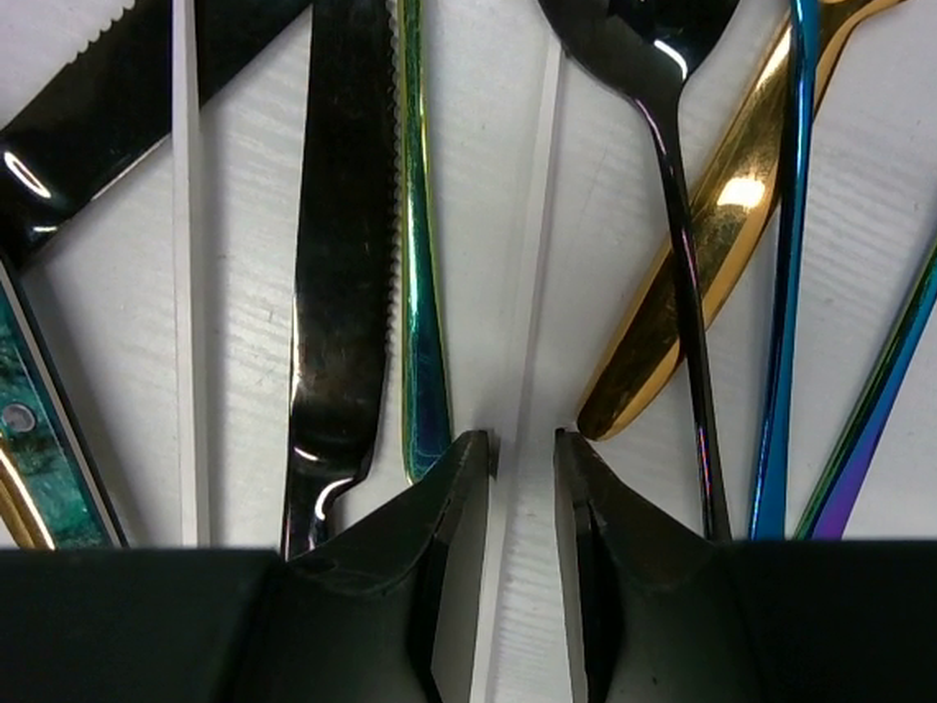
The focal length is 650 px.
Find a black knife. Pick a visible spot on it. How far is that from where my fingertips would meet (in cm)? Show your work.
Where the fingertips would meet: pixel (519, 444), depth ≈ 14.9 cm
Black knife: pixel (348, 237), depth ≈ 12.7 cm
Ahead = object depth − fingertip depth = 12.7 − 14.9 = -2.2 cm
Right of the fingertips ≈ -3.4 cm
Down from the fingertips ≈ -4.4 cm
Distance = √(ahead² + right² + down²) = √((-2.2)² + (-3.4)² + (-4.4)²) = 6.0 cm
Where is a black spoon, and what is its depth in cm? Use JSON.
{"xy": [640, 23], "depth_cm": 11.1}
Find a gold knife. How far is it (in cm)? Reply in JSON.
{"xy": [734, 199], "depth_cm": 12.6}
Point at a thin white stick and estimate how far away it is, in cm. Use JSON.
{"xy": [187, 248], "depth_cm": 12.8}
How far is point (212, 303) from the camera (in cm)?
13.6
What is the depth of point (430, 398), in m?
0.143
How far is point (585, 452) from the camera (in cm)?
12.4
